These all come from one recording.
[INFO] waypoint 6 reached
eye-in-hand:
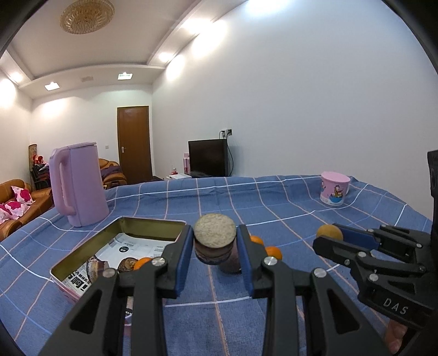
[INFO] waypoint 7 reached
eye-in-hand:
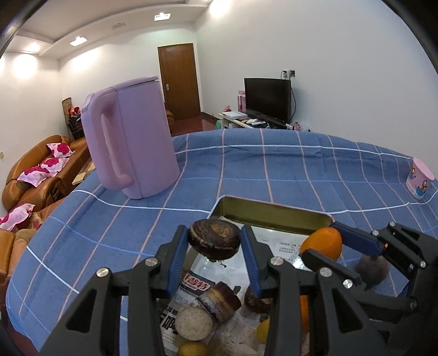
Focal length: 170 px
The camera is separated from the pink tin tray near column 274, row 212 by 0.20 m.
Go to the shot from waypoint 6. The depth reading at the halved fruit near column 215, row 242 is 0.11 m.
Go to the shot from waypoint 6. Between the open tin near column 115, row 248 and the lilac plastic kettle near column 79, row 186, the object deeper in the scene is the lilac plastic kettle.
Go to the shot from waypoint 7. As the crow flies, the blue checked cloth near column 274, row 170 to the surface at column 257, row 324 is 0.28 m.
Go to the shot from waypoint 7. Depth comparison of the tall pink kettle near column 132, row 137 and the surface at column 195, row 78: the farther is the surface at column 195, row 78.
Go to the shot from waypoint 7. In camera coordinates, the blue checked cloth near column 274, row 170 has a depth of 0.33 m.
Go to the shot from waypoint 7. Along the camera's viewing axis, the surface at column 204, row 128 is 3.27 m out.
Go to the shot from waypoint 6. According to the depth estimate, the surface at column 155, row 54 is 2.37 m from the camera.
